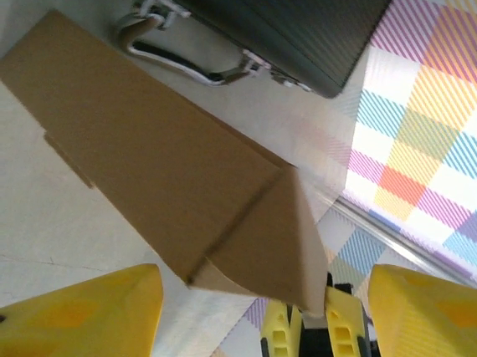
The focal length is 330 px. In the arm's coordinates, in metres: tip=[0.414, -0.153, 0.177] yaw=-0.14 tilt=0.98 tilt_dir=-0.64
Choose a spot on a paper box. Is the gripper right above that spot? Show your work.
Paper box: at (159, 148)
Spot straight below the gripper: (8, 83)
Offset right in the picture ≈ 0.008 m
Offset up in the picture ≈ 0.016 m (measured parallel to the ground, though from here the point appears below the landing spot)
Picture right, in the arm's axes = (cos(yaw), sin(yaw)) = (cos(-0.14), sin(-0.14)) = (0.990, -0.140)
Picture up, in the arm's axes = (-sin(yaw), cos(yaw)) = (0.140, 0.990)
Move = offset right · picture right + offset up · picture up = 0.008 · (0.990, -0.140) + 0.016 · (0.140, 0.990) = (0.010, 0.015) m
Goal = tip + move = (0.414, -0.153) + (0.010, 0.015) = (0.424, -0.138) m
Length of the move = √(0.010² + 0.015²) = 0.018 m
Lined up (within 0.02 m)? 0.018 < 0.02, so yes
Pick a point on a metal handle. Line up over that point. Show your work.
Metal handle: at (180, 60)
Spot straight below the gripper: (8, 83)
Offset right in the picture ≈ 0.088 m
Offset up in the picture ≈ -0.027 m (measured parallel to the ground, though from here the point appears above the landing spot)
Picture right, in the arm's axes = (cos(yaw), sin(yaw)) = (cos(-0.14), sin(-0.14)) = (0.990, -0.140)
Picture up, in the arm's axes = (-sin(yaw), cos(yaw)) = (0.140, 0.990)
Move = offset right · picture right + offset up · picture up = 0.088 · (0.990, -0.140) + (-0.027) · (0.140, 0.990) = (0.083, -0.039) m
Goal = tip + move = (0.414, -0.153) + (0.083, -0.039) = (0.497, -0.192) m
Length of the move = √(0.083² + (-0.039)²) = 0.092 m
Lined up before the move (within 0.02 m)? 0.092 ≥ 0.02, so no
